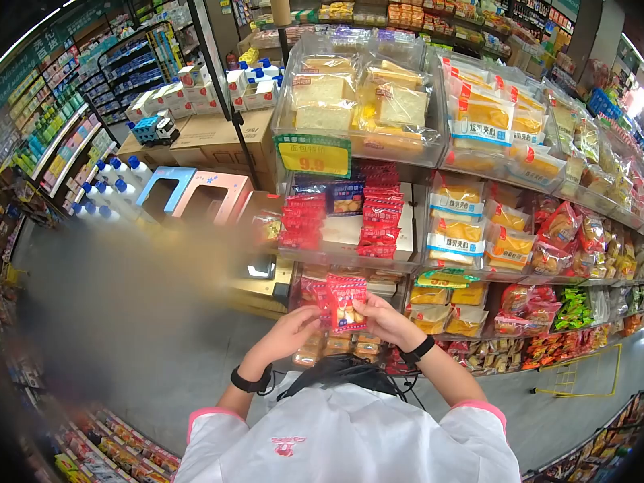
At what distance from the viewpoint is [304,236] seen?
1.625 ft

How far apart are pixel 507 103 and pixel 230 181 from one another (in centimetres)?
68.9

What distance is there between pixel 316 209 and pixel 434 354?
35.8 centimetres

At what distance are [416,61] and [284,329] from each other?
2.233 ft

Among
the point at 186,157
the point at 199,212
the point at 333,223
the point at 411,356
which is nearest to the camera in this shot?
the point at 411,356

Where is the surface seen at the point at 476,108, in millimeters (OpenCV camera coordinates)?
(265, -224, 318)

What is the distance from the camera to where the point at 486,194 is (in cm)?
47.6

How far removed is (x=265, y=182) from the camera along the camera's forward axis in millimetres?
754

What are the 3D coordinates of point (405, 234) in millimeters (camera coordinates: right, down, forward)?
(190, -16, 547)

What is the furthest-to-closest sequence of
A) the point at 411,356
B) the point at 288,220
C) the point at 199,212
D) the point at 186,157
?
the point at 199,212, the point at 186,157, the point at 288,220, the point at 411,356

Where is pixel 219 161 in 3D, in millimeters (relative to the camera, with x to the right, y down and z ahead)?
(-316, -244, 693)

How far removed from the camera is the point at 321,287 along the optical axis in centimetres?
47.4

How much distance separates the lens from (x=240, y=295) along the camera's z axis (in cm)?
98.7

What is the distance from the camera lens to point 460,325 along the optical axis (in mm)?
609

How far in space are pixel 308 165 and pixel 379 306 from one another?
29.8 cm

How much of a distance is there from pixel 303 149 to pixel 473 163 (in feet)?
1.026

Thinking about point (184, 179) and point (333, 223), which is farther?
point (184, 179)

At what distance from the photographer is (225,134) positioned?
0.635m

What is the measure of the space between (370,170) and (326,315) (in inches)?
12.69

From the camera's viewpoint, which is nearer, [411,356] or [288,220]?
[411,356]

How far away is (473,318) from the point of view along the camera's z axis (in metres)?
0.600

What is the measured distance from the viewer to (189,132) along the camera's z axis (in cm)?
65.1
